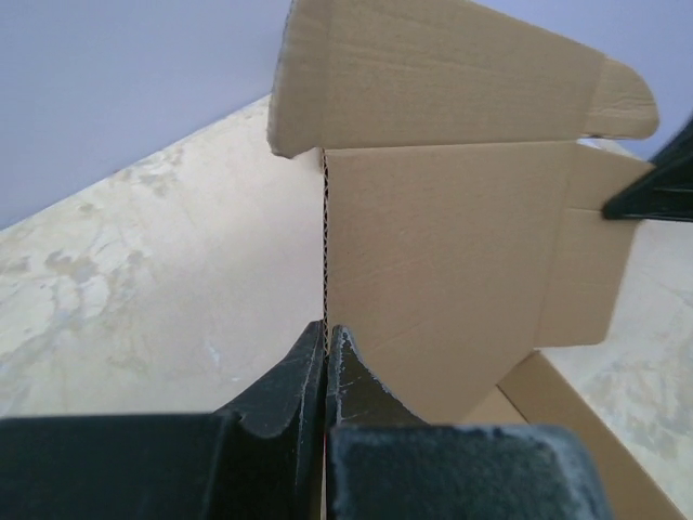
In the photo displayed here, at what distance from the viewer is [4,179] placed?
37.2 cm

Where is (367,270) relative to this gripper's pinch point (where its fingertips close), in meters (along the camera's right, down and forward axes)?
(0.014, -0.022, 0.032)

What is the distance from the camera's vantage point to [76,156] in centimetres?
41.2

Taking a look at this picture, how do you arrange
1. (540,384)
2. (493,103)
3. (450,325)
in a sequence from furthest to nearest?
(540,384)
(450,325)
(493,103)

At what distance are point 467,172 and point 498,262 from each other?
0.08 m

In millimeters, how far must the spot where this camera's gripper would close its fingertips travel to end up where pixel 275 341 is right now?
259

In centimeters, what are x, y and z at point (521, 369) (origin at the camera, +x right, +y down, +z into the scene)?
(15.6, 9.9, 39.2)

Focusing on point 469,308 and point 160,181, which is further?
point 160,181

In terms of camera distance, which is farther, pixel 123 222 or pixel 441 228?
pixel 123 222

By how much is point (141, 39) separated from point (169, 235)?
18.4 centimetres

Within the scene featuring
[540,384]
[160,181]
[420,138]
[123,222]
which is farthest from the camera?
[160,181]

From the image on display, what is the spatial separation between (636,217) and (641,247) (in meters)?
0.30

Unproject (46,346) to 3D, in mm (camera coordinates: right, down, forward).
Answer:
(-259, 70, 352)

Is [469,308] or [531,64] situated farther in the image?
[469,308]

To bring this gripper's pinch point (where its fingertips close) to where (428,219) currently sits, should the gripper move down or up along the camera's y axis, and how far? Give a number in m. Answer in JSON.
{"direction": "up", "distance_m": 0.046}

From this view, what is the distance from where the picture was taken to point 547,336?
1.192ft

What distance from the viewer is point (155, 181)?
0.46 metres

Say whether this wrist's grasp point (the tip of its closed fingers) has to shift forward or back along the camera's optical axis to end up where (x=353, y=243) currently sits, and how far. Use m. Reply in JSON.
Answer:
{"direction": "forward", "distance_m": 0.021}

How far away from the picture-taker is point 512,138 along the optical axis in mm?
240

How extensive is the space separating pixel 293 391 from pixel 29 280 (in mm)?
404

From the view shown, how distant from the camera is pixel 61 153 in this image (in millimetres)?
397

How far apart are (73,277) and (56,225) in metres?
0.06

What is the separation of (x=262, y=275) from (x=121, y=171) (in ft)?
0.66

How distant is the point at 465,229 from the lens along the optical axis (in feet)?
0.77

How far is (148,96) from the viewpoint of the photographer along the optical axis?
1.425ft

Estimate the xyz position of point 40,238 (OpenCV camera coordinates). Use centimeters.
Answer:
(-30.0, -2.4, 40.0)

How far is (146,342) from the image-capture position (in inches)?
14.56
